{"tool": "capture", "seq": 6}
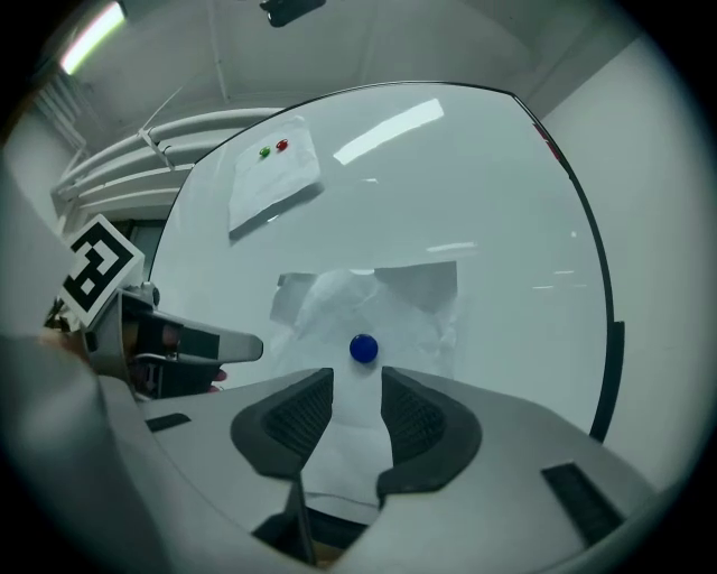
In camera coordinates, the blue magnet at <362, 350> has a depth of 0.17 metres.
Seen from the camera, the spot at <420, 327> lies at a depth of 0.17 metres.
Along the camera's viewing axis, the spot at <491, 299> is 0.15 metres out.
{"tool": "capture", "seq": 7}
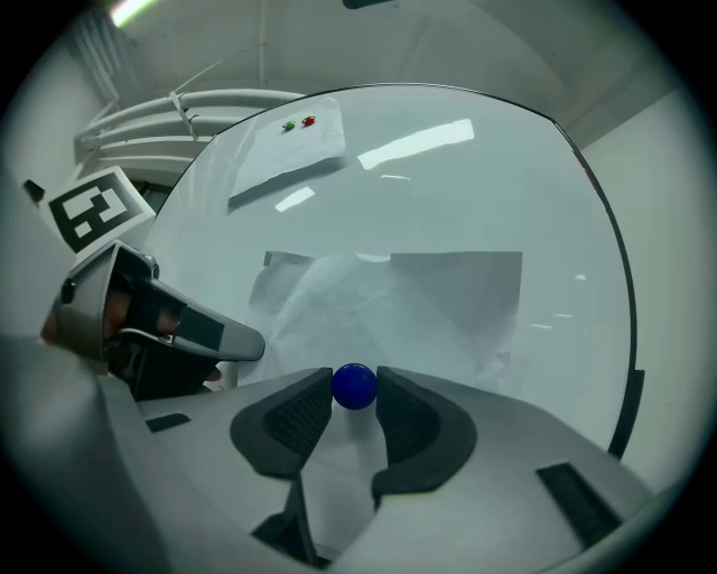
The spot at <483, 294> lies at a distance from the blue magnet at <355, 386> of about 0.12 metres.
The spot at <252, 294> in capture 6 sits 0.23 metres from the camera.
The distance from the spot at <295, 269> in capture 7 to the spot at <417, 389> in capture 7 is 0.14 metres.
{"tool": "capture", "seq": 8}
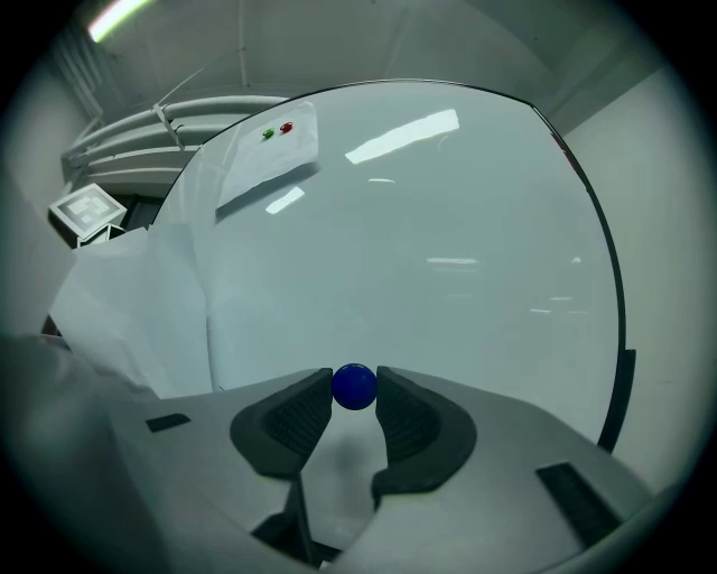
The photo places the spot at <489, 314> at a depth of 0.12 metres.
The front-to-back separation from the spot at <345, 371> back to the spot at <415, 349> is 0.03 metres.
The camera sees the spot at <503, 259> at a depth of 0.13 metres.
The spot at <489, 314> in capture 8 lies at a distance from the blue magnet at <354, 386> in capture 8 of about 0.12 metres.
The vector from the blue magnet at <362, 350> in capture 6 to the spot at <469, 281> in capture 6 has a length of 0.14 metres.
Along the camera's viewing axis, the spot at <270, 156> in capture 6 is 0.30 metres out.
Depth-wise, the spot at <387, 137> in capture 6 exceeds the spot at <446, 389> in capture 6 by 0.17 metres.
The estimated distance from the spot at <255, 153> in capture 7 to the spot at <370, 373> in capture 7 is 0.42 metres.
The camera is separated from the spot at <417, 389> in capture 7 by 0.07 metres.
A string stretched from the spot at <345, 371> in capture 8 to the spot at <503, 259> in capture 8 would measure 0.17 metres.
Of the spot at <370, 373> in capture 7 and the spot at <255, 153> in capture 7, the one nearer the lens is the spot at <370, 373> in capture 7.
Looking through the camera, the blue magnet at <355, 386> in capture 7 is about 0.10 metres away.
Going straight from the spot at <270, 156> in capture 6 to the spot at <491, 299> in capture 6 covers 0.48 metres.
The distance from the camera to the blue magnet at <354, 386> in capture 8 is 0.09 metres.
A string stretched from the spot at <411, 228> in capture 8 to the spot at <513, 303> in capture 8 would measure 0.12 metres.
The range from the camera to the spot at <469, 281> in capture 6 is 0.16 metres.
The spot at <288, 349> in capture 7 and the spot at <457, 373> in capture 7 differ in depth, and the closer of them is the spot at <457, 373> in capture 7.
